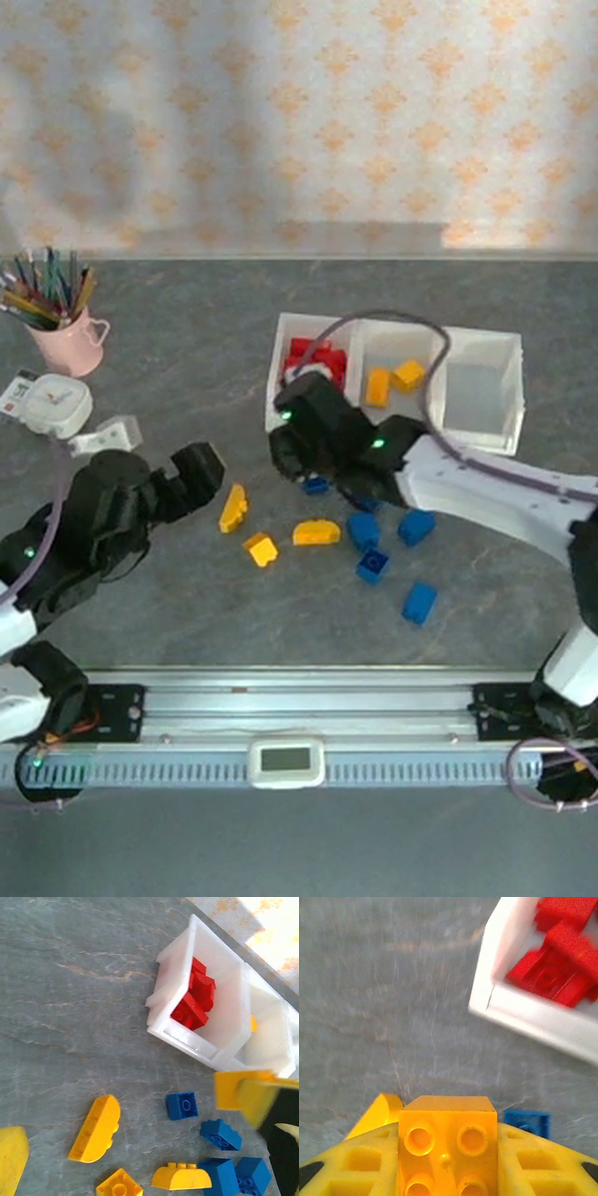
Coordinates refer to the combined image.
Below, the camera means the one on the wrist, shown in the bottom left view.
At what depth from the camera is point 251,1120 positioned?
0.176 metres

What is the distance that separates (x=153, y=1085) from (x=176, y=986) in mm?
125

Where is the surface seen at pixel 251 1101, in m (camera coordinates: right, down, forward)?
(0.076, 0.041, 0.182)

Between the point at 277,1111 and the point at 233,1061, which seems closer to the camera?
the point at 277,1111

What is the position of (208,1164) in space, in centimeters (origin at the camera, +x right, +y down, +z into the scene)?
(7.5, 14.9, 30.9)

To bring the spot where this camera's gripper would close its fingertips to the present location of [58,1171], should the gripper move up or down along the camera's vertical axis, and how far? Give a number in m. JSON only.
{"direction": "down", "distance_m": 0.077}

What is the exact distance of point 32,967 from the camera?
10.19 inches

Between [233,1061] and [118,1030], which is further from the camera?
[233,1061]

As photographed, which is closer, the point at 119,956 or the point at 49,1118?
the point at 49,1118

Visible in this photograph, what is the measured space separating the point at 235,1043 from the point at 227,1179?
171 millimetres

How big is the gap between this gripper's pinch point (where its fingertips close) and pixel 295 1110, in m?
0.113

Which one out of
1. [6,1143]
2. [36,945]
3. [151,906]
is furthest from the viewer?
[151,906]

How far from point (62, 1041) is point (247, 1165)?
12.06 inches

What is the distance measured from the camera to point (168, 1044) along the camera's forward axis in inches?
13.75

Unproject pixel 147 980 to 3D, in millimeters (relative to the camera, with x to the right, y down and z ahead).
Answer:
(-2, -98, 364)

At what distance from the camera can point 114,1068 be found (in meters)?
0.284

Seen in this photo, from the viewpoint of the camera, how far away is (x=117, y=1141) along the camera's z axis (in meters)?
0.260

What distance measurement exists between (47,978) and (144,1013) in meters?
0.133

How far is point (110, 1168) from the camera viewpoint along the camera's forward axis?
0.246 meters

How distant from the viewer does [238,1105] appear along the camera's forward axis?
0.202 metres

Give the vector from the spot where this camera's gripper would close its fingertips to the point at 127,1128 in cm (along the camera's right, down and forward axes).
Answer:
(-2.3, 5.7, 17.8)

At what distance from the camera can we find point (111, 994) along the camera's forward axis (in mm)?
314

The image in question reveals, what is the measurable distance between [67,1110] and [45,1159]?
4.6cm

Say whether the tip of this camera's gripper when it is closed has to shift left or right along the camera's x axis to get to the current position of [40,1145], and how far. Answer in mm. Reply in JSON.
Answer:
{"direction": "left", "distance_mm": 96}

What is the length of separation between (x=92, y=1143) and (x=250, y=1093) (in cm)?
13.8

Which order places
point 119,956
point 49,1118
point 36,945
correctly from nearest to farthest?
point 49,1118 < point 36,945 < point 119,956

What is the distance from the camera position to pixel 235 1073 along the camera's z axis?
212 millimetres
